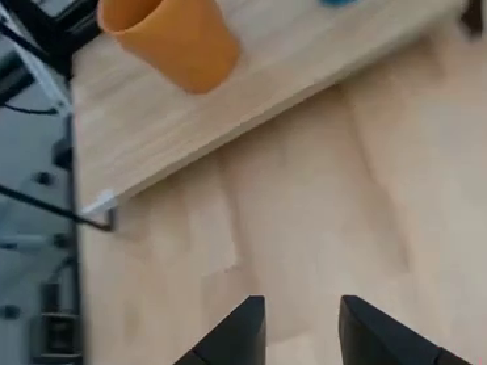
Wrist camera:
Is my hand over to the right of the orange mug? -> yes
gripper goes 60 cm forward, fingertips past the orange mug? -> yes
